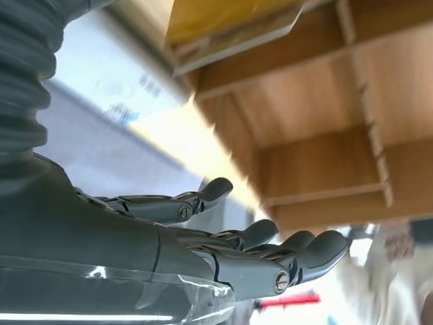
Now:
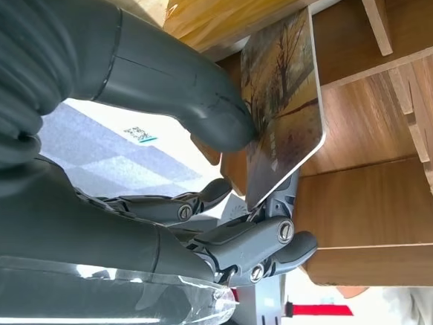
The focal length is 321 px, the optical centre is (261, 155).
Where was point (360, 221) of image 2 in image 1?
[318, 176]
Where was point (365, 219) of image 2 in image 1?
[322, 174]
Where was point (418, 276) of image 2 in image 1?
[363, 217]
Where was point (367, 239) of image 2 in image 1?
[323, 189]
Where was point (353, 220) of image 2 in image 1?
[313, 176]
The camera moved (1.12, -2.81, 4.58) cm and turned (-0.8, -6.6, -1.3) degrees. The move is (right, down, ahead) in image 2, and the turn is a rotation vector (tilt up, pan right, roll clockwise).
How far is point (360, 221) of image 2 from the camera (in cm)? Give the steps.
Same point in image 1: (318, 176)
Lens distortion: small
With the camera's turn undone = (318, 176) rotated by (0.8, 6.6, 1.3) degrees = (357, 174)
Shift in y = 174 − 221 = -47 px
Pixels from centre = 174 − 155 = 19 px
Depth = (focal length × move down − pixels from centre × move ahead) / shift = (321 × (-2.81) − 19 × 4.58) / (-47) = (-902.01 − 87.02) / (-47) = -989.03 / (-47) = 21.0 cm
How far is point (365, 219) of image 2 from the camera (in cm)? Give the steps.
Same point in image 1: (322, 174)
Lens distortion: small
With the camera's turn undone = (322, 174) rotated by (0.8, 6.6, 1.3) degrees = (361, 172)
Shift in y = 172 − 219 = -47 px
Pixels from centre = 172 − 155 = 17 px
Depth = (focal length × move down − pixels from centre × move ahead) / shift = (321 × (-2.81) − 17 × 4.58) / (-47) = (-902.01 − 77.86) / (-47) = -979.87 / (-47) = 20.8 cm
